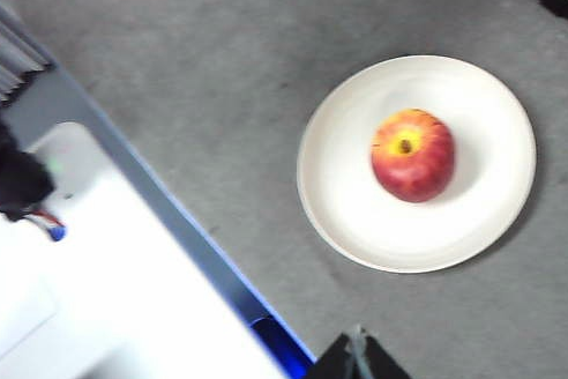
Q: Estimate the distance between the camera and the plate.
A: Depth: 46.0 cm.
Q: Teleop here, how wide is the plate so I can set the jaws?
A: Roughly 20.5 cm.
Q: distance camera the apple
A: Roughly 40.5 cm from the viewpoint.
